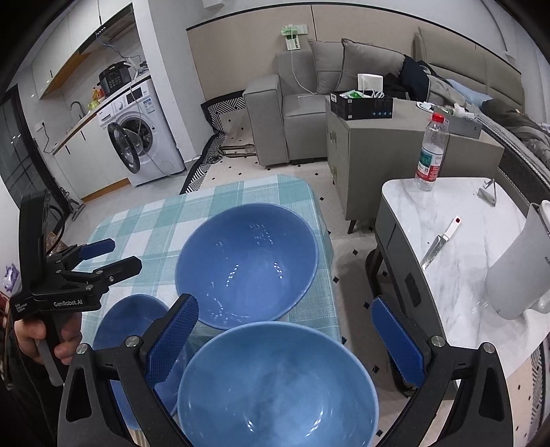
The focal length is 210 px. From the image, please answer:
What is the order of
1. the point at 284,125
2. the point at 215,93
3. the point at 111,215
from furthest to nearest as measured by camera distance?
the point at 215,93
the point at 284,125
the point at 111,215

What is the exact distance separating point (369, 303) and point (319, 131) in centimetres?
92.2

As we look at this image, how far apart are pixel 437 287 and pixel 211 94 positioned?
6.715 ft

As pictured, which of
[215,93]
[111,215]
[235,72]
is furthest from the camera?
[215,93]

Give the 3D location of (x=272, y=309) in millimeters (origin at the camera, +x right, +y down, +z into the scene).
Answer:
(-15, 85, 244)

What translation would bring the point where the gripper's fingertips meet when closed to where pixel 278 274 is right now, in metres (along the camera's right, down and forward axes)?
(-0.010, 0.011, 0.145)

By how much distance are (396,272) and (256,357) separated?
44.2 centimetres

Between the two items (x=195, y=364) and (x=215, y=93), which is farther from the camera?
(x=215, y=93)

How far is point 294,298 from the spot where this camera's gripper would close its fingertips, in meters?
0.08

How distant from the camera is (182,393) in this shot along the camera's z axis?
132 mm

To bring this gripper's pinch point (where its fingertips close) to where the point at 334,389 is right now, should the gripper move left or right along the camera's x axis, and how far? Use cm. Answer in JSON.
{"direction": "right", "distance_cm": 4.7}

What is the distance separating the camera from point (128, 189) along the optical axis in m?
1.58

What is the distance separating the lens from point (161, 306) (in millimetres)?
200

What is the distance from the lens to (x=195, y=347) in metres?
0.24

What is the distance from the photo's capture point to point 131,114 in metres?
1.02

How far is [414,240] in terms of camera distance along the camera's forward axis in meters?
0.40

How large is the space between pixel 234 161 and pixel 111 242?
4.475 ft

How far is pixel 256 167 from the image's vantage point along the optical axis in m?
1.34

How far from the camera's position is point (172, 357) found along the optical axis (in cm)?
7.1

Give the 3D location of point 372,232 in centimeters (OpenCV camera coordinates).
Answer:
(38.3, -2.5, 87.0)

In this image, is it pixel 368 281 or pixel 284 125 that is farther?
pixel 284 125

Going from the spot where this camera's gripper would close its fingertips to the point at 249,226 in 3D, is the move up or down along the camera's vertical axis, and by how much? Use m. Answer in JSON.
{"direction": "up", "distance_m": 0.053}

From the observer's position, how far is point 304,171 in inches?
48.35

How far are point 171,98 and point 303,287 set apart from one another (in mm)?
1530

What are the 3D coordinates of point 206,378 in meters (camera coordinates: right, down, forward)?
(-0.074, 0.132, 0.156)

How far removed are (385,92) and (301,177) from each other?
0.74 m

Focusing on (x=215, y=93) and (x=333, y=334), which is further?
(x=215, y=93)
